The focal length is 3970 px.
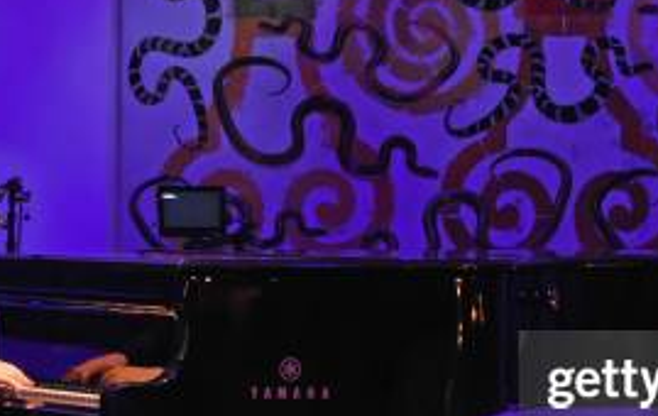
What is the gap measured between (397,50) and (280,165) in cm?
47

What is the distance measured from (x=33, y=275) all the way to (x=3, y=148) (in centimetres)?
282

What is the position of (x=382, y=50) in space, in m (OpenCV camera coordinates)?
(0.15, -0.45, 11.23)

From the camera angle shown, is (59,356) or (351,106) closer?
(59,356)

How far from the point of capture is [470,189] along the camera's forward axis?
11192 mm

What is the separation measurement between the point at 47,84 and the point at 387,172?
1020 mm

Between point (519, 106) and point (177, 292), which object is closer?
point (177, 292)

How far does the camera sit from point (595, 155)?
11125 mm

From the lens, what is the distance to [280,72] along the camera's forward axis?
37.1 ft

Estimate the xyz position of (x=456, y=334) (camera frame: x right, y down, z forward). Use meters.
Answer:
(0.26, 0.25, 7.99)

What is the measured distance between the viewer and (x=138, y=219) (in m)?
11.4

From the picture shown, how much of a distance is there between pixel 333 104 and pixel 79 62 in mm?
754

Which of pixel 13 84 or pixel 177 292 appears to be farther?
pixel 13 84

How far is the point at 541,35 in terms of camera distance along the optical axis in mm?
11131

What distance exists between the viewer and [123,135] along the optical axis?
11.4 m

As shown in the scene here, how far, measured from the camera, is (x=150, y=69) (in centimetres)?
1136

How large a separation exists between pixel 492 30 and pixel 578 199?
1.75ft

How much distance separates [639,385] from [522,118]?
1589mm

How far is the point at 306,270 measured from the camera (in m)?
7.94

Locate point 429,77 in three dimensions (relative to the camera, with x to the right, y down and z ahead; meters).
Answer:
(0.28, -0.37, 11.20)

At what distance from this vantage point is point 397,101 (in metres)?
11.2
